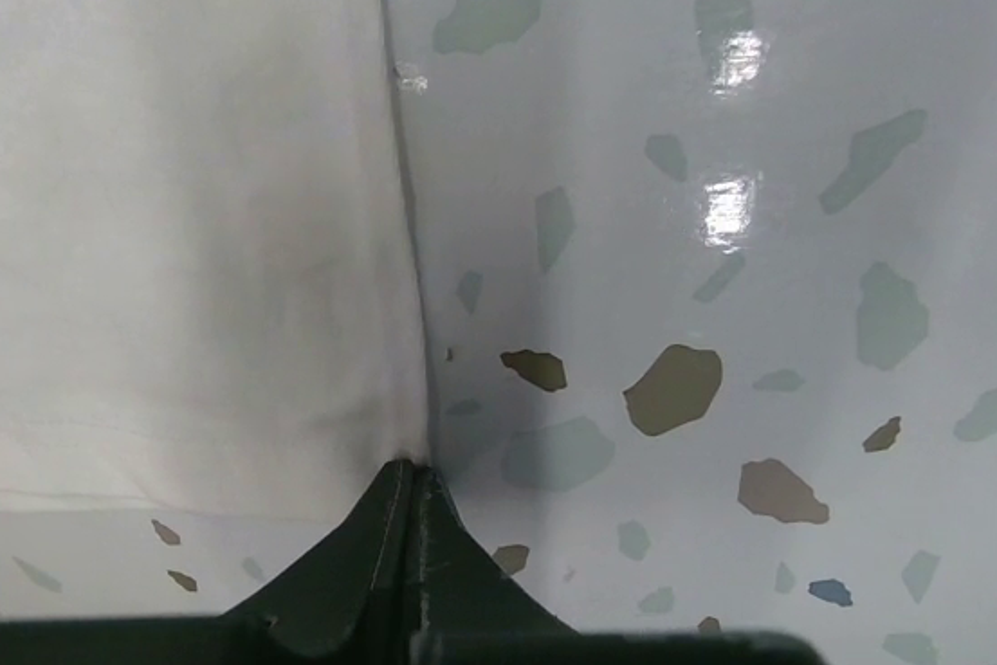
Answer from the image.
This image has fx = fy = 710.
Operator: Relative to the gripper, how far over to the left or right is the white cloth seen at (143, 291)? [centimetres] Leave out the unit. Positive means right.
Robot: -5.2
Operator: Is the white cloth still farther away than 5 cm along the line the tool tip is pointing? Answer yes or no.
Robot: No
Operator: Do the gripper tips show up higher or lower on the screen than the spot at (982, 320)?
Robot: Lower
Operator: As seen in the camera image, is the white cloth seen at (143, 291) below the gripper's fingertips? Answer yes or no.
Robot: No
